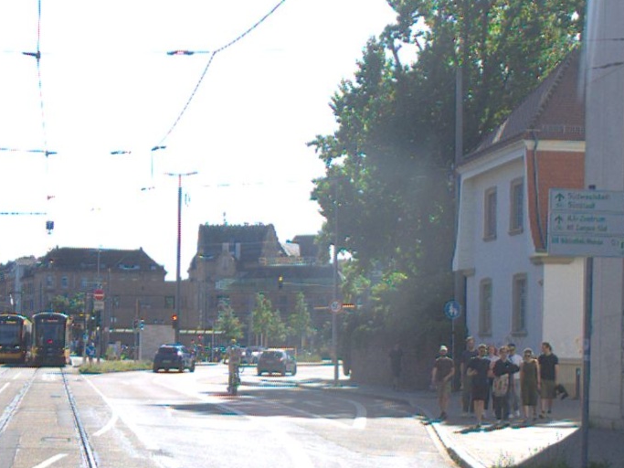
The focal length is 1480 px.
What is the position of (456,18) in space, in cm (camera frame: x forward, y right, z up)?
(7144, 671, 962)

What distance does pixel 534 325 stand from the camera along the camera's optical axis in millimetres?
48694

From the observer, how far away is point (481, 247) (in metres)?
54.7

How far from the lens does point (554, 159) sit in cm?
4844

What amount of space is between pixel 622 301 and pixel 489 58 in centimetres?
4022

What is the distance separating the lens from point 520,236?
5014 centimetres

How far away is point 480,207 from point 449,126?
44.2ft

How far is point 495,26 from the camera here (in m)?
69.4

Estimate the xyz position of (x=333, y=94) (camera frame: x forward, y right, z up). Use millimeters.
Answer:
(71876, 982, 6362)

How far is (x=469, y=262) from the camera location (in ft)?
184

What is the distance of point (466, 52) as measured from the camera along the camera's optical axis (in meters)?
71.0

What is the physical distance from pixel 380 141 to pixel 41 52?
46547 mm

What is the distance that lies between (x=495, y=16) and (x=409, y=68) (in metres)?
4.94

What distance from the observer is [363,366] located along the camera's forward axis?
70.0 m

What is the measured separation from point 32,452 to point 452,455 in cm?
784

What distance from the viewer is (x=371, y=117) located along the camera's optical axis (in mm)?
67197

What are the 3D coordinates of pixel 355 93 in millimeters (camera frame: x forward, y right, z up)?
(71217, 2006, 6296)

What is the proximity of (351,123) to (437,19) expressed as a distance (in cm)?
610
